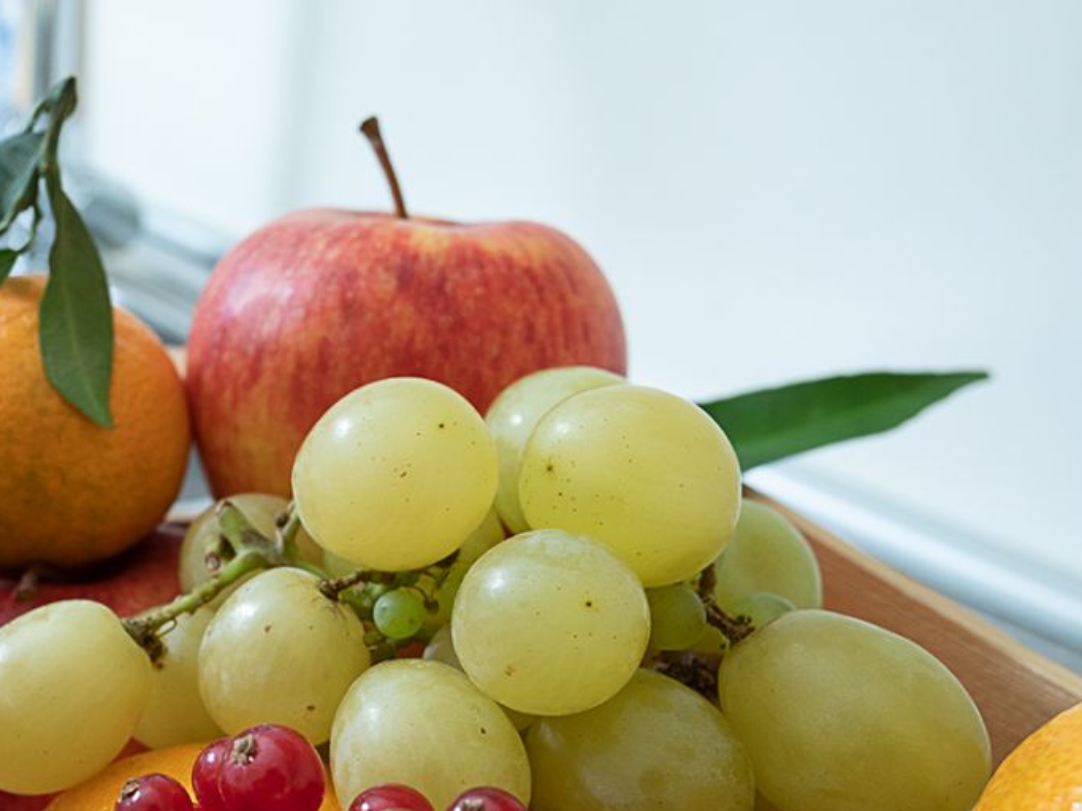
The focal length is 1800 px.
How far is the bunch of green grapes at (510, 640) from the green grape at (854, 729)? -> 44 millimeters
